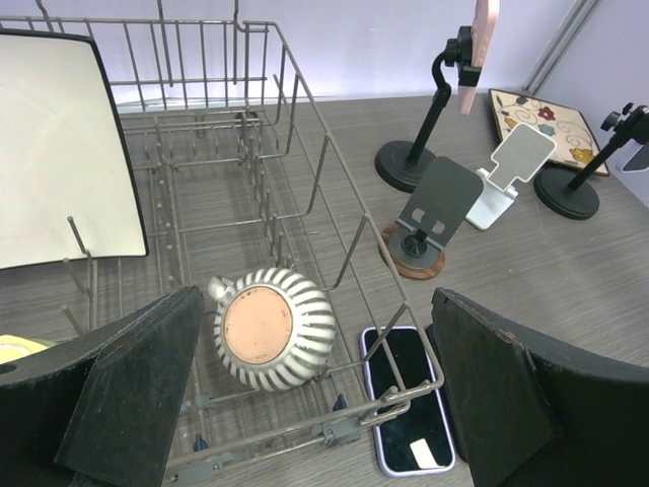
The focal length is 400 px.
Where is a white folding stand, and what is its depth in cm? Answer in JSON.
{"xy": [521, 154], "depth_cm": 56.9}
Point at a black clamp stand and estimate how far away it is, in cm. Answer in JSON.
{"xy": [402, 161], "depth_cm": 62.7}
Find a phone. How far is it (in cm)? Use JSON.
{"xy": [413, 441], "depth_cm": 38.5}
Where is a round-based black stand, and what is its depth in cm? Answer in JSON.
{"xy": [578, 203], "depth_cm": 65.5}
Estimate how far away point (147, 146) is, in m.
0.557
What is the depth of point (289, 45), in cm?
66.4
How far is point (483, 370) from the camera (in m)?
0.102
